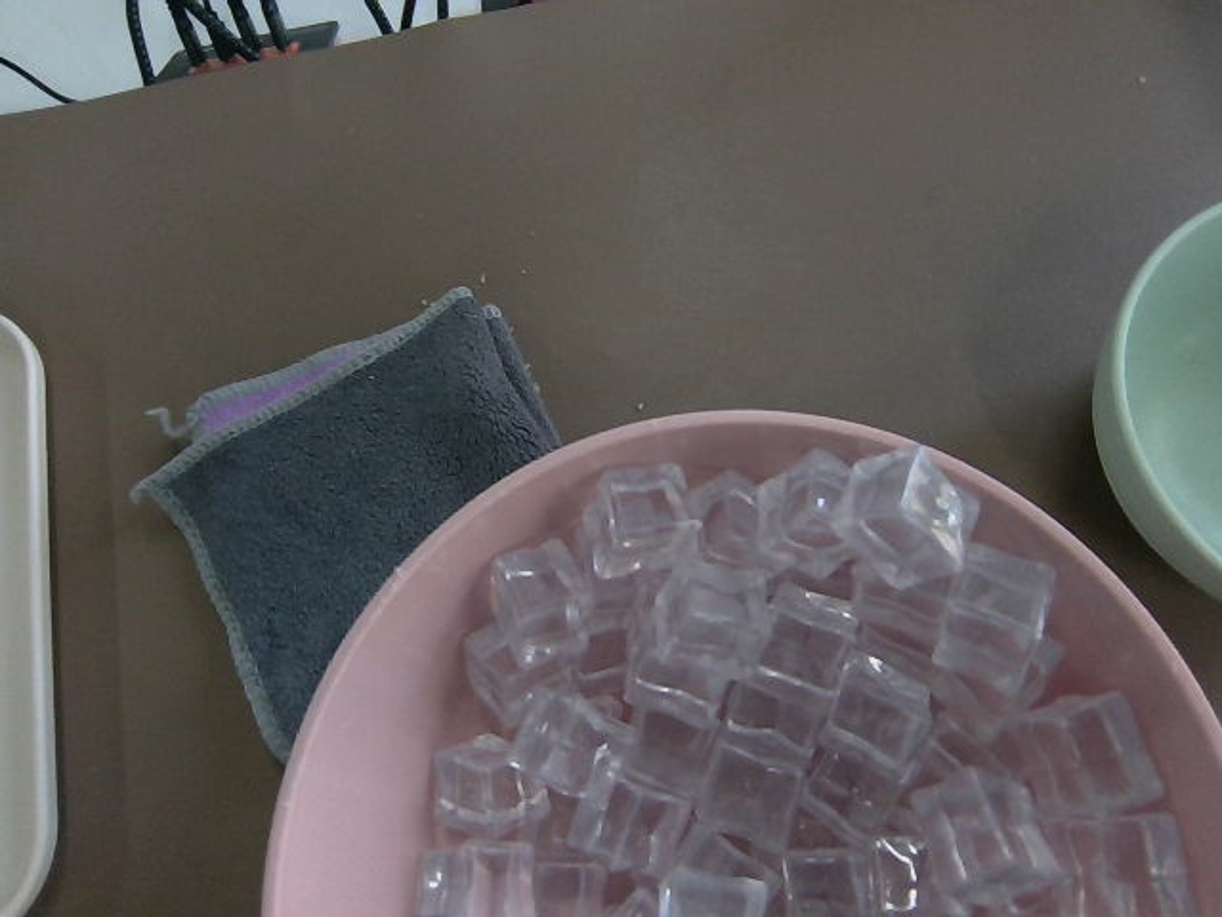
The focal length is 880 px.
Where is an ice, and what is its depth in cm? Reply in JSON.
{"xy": [905, 520], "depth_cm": 20.7}
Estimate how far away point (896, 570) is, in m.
0.21
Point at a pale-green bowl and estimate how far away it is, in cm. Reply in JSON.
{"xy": [1159, 363], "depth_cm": 28.0}
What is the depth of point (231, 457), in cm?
30.2
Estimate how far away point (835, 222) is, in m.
0.33
